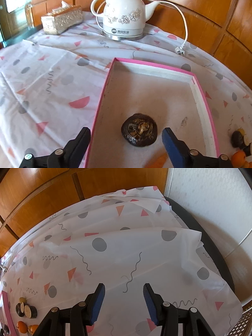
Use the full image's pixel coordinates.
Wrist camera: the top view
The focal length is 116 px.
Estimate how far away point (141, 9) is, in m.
0.276
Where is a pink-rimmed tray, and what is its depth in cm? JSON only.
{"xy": [101, 102], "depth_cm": 16.2}
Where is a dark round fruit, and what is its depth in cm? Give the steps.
Pixel: (139, 129)
Edge pixels: (128, 142), (152, 118)
Span in pixels = sqrt((152 - 128)^2 + (142 - 118)^2) = 34 px
Physical span ≈ 4.4 cm
Distance from the camera = focal length * physical span / span in pixels = 116 * 4.4 / 34 = 15.0 cm
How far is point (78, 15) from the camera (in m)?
0.397
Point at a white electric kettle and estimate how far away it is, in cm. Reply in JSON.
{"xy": [124, 16], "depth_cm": 27.8}
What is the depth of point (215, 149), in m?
0.126
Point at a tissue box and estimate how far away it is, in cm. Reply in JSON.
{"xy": [61, 20], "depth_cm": 33.0}
